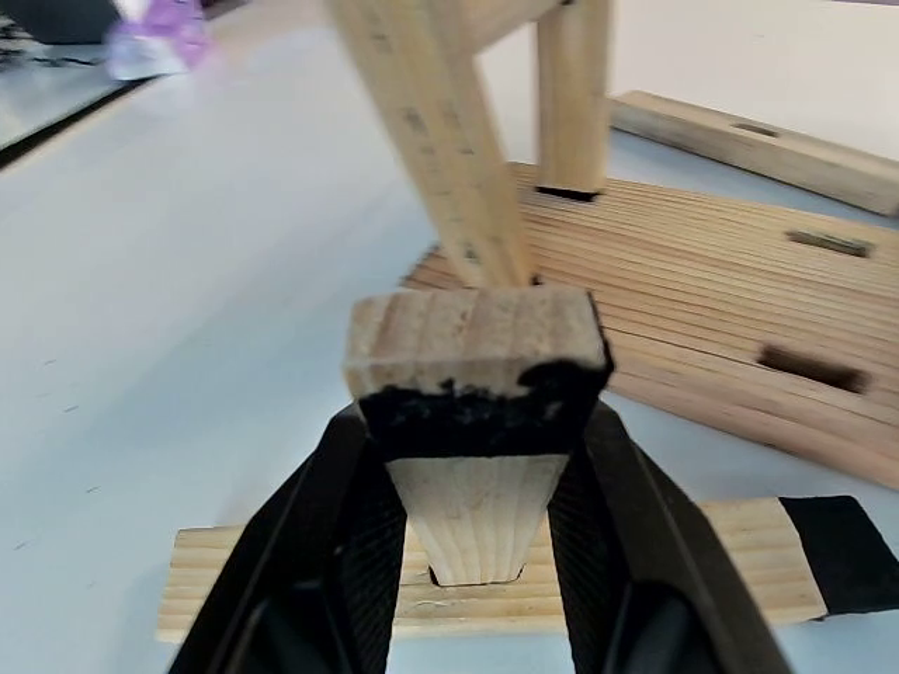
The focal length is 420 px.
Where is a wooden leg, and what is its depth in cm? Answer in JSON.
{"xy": [410, 48], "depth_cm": 11.9}
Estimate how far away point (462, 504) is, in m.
0.077
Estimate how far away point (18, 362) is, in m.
0.230
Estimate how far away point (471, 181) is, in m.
0.148
